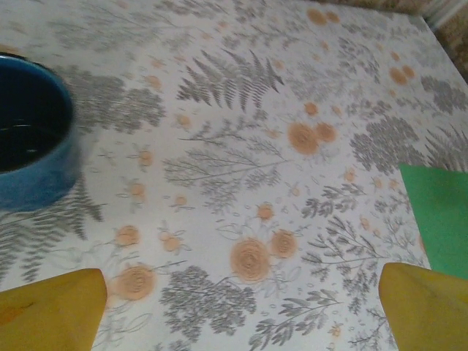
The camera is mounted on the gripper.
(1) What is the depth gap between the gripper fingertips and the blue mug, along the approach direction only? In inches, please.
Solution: 6.2 inches
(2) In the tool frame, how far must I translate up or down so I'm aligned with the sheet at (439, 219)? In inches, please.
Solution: down 6.2 inches
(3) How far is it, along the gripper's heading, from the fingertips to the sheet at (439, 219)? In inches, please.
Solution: 10.4 inches
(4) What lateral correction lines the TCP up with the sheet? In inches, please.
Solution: right 11.2 inches
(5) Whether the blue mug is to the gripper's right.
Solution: no
